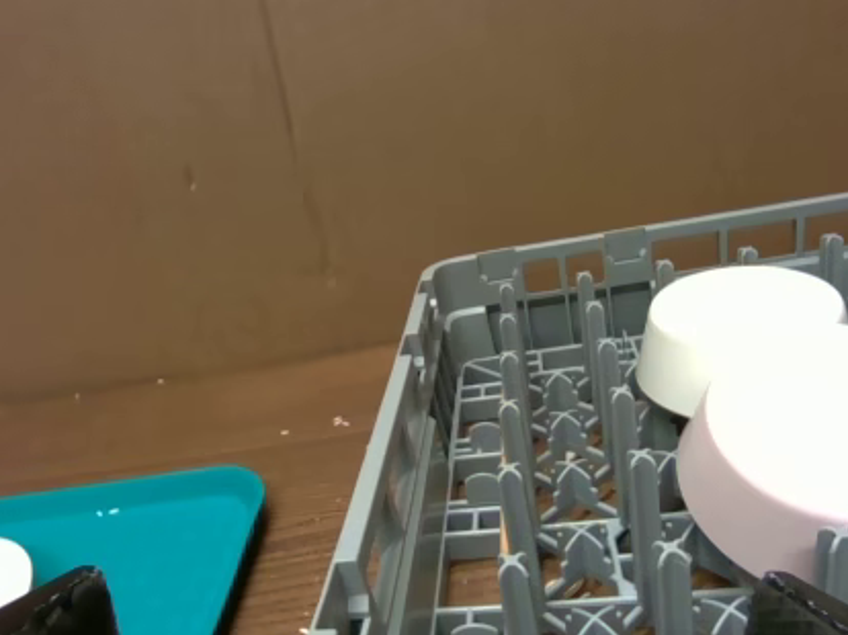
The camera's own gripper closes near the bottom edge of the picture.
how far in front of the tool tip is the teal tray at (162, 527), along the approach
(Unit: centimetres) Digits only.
28.5
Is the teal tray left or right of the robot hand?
left
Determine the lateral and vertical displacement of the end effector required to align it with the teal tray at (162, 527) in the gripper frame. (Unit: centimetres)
18.0 left and 21.5 down
